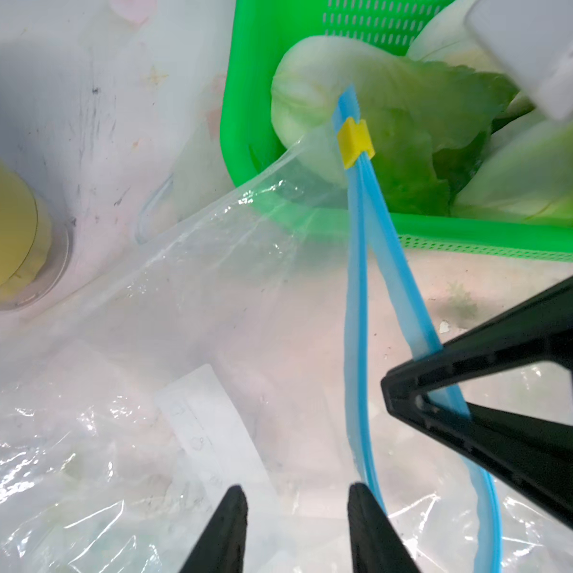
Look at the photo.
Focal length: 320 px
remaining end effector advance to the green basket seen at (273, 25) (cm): 29
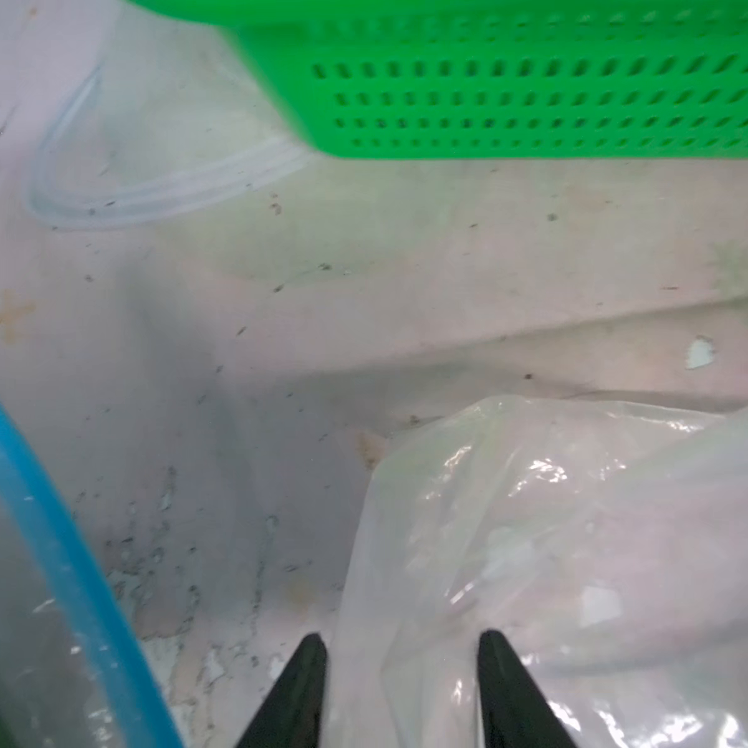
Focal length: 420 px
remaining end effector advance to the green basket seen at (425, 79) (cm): 8
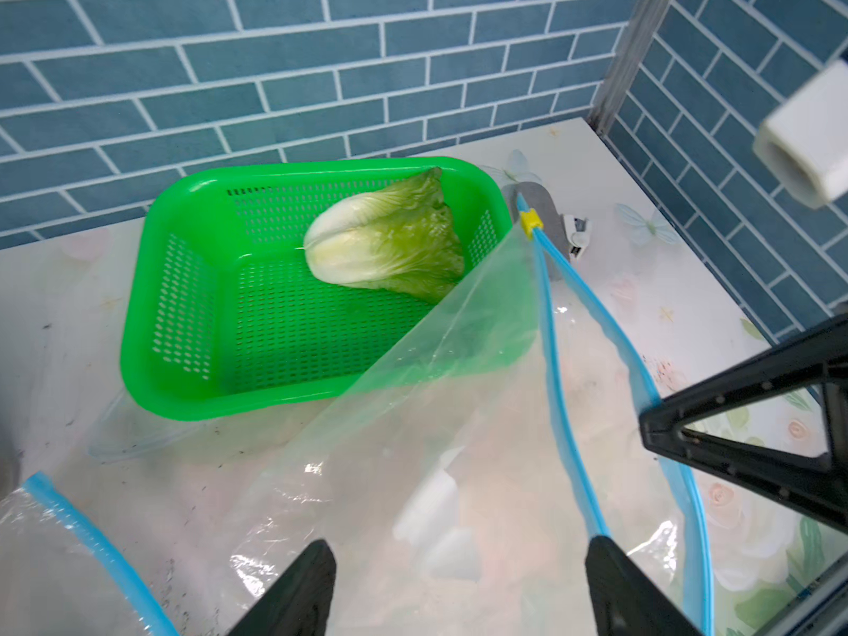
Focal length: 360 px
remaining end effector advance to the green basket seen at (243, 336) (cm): 31
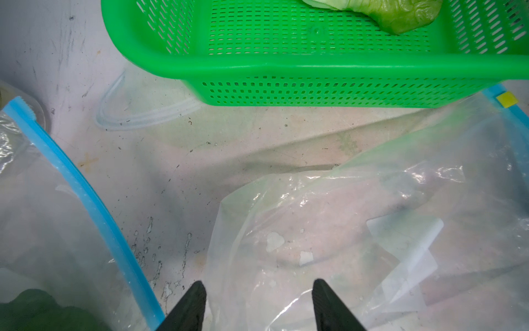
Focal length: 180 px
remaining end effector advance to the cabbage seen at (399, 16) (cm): 19
